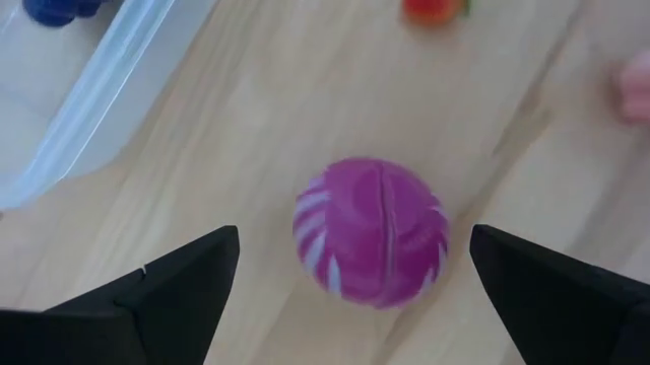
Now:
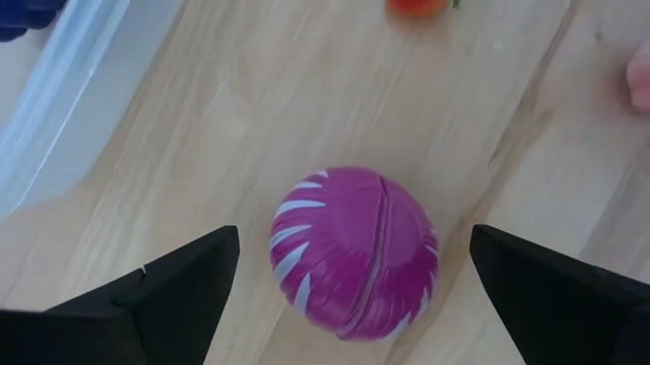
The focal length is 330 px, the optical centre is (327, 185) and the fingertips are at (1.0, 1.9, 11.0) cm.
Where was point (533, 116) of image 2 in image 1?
[533, 117]
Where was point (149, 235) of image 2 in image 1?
[166, 228]
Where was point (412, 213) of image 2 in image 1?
[418, 194]
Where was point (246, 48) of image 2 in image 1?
[270, 45]
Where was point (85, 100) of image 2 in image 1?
[124, 92]
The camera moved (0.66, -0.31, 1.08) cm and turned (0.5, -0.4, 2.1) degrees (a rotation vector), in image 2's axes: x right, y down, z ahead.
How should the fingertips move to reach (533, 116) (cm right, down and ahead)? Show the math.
Same point in image 1: (533, 117)
Lens distortion: small
Without the rotation = (533, 117) rotated by (-0.5, 0.4, -2.1) degrees = (533, 112)
Parallax in y = 112 - 116 = -4 px, too small to triangulate
Depth ≈ 12.7 cm
Right of the camera = (x - centre x) * depth / focal length = (533 - 327) * 12.7 / 330 = 7.9 cm
Down from the camera = (y - centre y) * depth / focal length = (116 - 185) * 12.7 / 330 = -2.7 cm
From the fingertips = (right, down, depth) - fingertips = (7.9, -2.7, 12.7) - (1.0, 1.9, 11.0) = (6.9, -4.6, 1.7) cm
Is that point where the fingertips would close? no
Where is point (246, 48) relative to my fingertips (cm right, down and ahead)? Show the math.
Same point in image 1: (270, 45)
Lens distortion: small
Without the rotation = (270, 45) rotated by (-0.5, 0.4, -2.1) degrees = (268, 51)
Parallax in x = 268 - 246 = 22 px
Pixels from centre = 268 - 327 = -59 px
Depth = (focal length * move right - pixels from centre * move ahead) / parallax = (330 * 0.66 - (-59) * 1.08) / 22 = (217.8 - (-63.72)) / 22 = 281.52 / 22 = 12.8 cm
Right of the camera = (x - centre x) * depth / focal length = (246 - 327) * 12.8 / 330 = -3.1 cm
Down from the camera = (y - centre y) * depth / focal length = (48 - 185) * 12.8 / 330 = -5.3 cm
From the fingertips = (right, down, depth) - fingertips = (-3.1, -5.3, 12.8) - (1.0, 1.9, 11.0) = (-4.1, -7.2, 1.8) cm
Is that point where the fingertips would close? no
